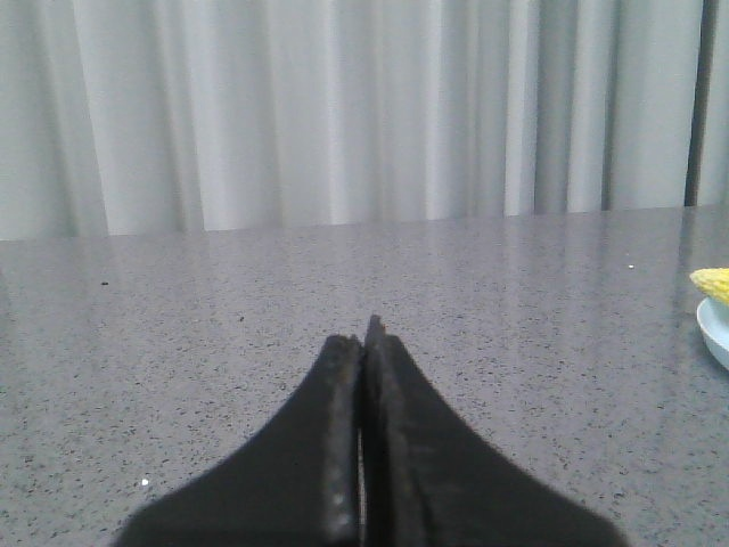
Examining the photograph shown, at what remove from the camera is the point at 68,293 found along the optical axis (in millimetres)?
541

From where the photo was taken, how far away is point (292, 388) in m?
0.343

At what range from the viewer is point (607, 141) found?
0.767m

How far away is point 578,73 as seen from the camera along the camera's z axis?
2.379 feet

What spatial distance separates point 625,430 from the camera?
0.947 ft

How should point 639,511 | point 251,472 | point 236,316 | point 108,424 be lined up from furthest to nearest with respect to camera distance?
point 236,316
point 108,424
point 639,511
point 251,472

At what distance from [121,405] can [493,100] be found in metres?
0.577

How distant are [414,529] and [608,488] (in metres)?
0.224

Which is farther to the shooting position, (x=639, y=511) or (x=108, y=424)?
(x=108, y=424)

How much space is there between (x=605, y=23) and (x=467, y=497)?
30.48 inches

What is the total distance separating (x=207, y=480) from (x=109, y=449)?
26.8cm

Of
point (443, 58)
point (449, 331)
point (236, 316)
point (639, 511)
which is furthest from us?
point (443, 58)

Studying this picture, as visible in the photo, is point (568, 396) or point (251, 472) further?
point (568, 396)

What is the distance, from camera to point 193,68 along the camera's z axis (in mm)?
706

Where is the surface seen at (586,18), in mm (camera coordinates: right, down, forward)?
(276, -287, 704)

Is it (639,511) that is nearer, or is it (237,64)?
(639,511)

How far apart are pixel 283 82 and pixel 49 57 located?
11.91 inches

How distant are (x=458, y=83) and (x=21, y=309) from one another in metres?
0.547

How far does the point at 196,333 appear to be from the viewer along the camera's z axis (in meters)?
0.431

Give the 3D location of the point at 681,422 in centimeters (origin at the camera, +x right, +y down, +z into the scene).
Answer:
(16.4, 9.0, 29.3)

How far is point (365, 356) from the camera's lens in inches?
4.58

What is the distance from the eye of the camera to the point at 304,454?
0.237 feet

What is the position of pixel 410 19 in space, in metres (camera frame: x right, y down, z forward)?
(0.056, -0.284, 0.698)
